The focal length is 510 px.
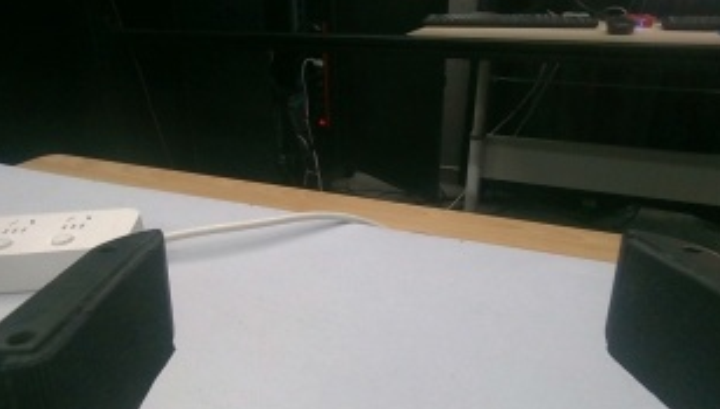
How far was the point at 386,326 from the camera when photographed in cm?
31.5

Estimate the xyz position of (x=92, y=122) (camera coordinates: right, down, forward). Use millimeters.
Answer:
(-812, -248, 1498)

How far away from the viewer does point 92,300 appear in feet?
0.219

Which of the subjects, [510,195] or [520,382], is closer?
[520,382]

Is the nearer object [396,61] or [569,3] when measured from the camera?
[569,3]

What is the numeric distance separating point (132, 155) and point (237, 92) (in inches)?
15.27

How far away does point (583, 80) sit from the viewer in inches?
77.67

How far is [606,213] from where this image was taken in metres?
2.067

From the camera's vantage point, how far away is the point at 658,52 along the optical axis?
3.114ft

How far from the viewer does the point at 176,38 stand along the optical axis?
1301 mm

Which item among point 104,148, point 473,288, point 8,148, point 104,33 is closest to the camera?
point 473,288

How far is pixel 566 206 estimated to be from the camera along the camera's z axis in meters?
2.118

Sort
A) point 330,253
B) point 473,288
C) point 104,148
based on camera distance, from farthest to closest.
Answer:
point 104,148, point 330,253, point 473,288

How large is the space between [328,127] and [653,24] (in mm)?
1315

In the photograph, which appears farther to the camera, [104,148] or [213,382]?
[104,148]

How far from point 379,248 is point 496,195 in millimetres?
1832

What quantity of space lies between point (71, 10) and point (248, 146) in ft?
2.105

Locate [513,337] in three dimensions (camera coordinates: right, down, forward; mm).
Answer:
(91, 80, 307)

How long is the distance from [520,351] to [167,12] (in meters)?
1.428

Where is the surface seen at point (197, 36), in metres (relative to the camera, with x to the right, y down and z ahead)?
(-0.409, -0.423, 1.266)

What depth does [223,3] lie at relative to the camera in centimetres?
156.9

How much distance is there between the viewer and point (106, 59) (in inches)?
56.32

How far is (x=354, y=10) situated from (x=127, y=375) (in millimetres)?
2168
